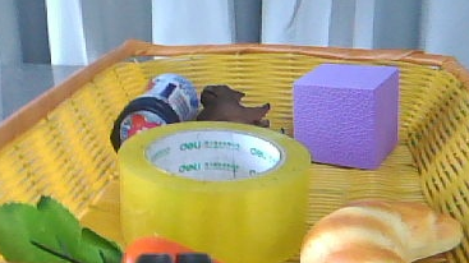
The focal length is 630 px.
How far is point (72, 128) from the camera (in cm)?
41.5
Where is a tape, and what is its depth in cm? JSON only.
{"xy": [214, 188], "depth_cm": 31.1}
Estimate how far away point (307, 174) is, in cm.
33.8
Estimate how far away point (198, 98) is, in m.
0.539
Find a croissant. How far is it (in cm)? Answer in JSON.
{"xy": [380, 244], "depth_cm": 28.4}
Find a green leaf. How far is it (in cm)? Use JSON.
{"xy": [49, 234], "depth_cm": 28.1}
